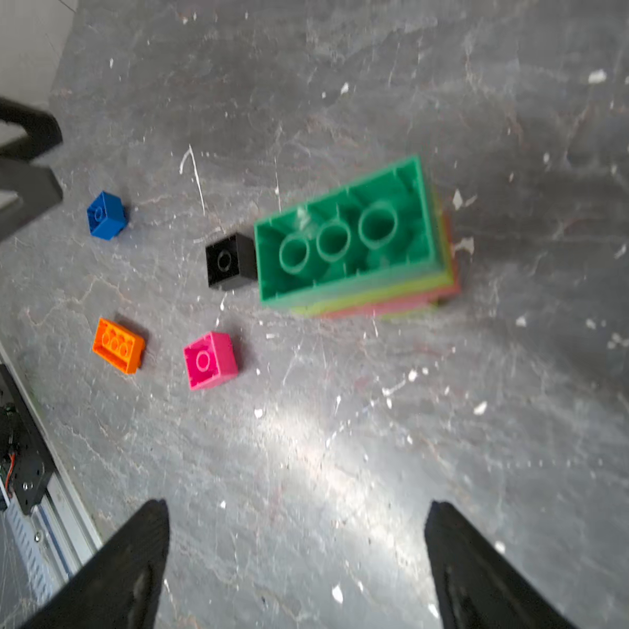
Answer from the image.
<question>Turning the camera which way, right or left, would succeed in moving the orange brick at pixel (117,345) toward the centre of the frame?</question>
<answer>left</answer>
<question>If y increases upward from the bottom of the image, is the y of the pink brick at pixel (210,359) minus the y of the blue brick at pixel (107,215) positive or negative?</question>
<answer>negative</answer>
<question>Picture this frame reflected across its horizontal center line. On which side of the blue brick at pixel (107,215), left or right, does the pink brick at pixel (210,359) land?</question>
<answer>right</answer>
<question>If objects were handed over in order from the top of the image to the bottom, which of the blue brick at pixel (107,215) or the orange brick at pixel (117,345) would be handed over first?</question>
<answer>the blue brick</answer>
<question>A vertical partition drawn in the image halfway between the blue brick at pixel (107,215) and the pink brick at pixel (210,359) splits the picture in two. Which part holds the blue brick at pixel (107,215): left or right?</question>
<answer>left</answer>
